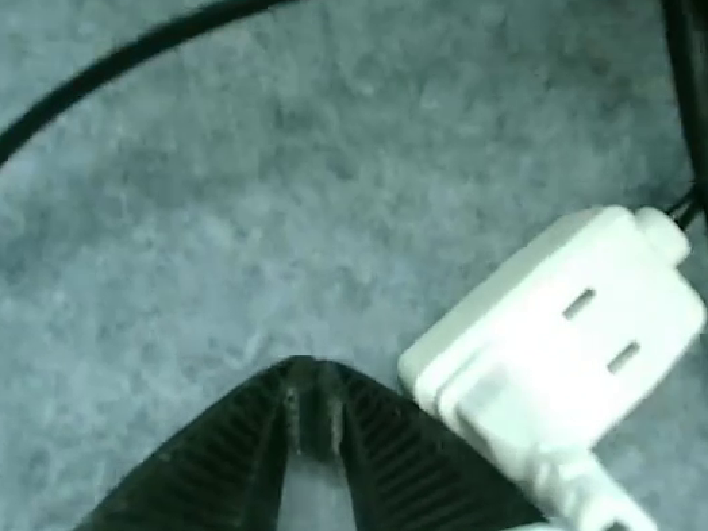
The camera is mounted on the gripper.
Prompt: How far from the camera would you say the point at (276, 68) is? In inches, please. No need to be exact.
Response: It's 5 in away.

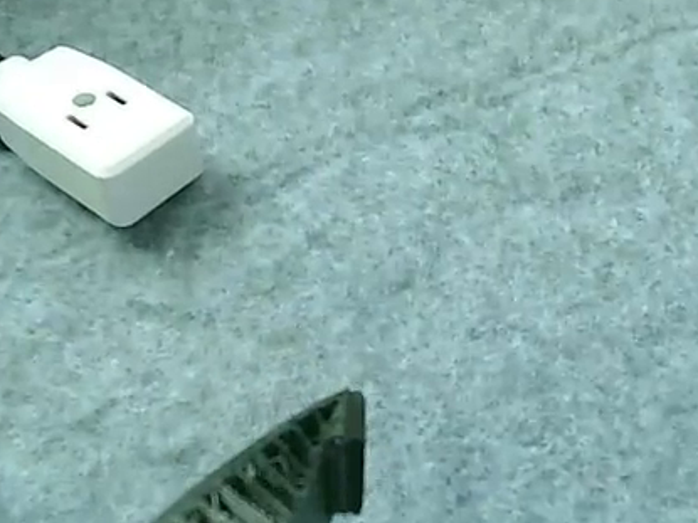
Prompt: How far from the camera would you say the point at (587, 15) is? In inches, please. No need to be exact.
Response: It's 9 in away.

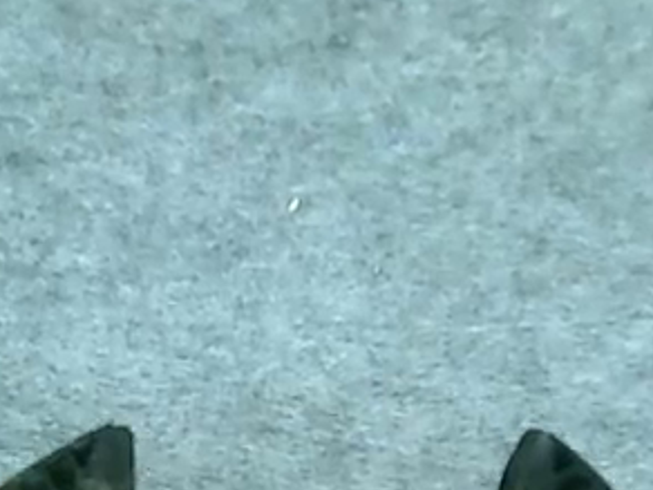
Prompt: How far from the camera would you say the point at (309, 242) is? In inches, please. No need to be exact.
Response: It's 7 in away.

